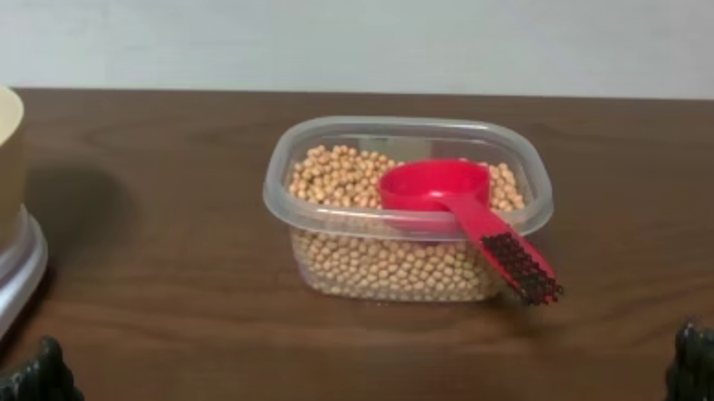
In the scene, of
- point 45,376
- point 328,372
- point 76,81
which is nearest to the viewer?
point 45,376

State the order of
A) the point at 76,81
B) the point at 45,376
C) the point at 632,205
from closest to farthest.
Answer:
the point at 45,376 → the point at 632,205 → the point at 76,81

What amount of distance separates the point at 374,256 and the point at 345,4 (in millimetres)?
319

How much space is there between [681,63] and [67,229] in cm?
57.9

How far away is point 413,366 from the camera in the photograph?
31.3 cm

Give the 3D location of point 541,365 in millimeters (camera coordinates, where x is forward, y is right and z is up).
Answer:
(315, 97, -86)

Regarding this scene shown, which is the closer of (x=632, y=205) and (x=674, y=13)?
(x=632, y=205)

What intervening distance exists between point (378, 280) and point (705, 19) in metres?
0.46

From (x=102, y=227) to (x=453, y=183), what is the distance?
24.1 centimetres

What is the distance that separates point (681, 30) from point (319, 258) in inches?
18.17

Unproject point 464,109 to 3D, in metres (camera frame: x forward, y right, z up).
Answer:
(0.579, 0.105, 0.089)

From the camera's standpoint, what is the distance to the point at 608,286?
369 mm

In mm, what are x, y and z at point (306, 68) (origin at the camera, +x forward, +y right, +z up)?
(593, -50, 131)

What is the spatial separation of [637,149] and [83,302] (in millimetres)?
453

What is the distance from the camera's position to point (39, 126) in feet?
1.77

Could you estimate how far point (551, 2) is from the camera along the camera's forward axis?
55.9cm

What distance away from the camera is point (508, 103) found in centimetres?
59.4

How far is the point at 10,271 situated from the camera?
32.7 cm

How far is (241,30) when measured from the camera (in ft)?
1.87

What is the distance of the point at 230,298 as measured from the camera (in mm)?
354

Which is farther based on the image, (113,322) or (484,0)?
(484,0)

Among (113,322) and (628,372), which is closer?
(628,372)

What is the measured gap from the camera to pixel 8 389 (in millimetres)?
80
